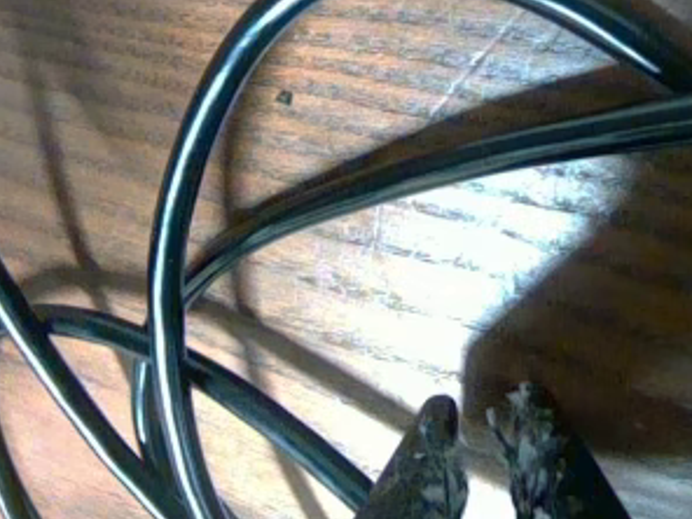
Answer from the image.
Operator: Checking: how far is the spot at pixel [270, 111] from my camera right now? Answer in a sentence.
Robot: From the viewpoint of this photo, the spot at pixel [270, 111] is 99 mm away.
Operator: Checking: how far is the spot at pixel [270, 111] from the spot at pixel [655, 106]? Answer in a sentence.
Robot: The estimated distance from the spot at pixel [655, 106] to the spot at pixel [270, 111] is 50 mm.
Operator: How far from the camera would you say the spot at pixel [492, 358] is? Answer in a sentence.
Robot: From the viewpoint of this photo, the spot at pixel [492, 358] is 94 mm away.
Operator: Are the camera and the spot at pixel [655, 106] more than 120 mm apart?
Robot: no
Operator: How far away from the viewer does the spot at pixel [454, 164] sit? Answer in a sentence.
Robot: The z-distance from the camera to the spot at pixel [454, 164] is 84 mm.
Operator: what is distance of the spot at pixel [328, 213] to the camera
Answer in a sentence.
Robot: In this image, the depth of the spot at pixel [328, 213] is roughly 98 mm.
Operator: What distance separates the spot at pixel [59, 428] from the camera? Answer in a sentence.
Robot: In camera coordinates, the spot at pixel [59, 428] has a depth of 157 mm.
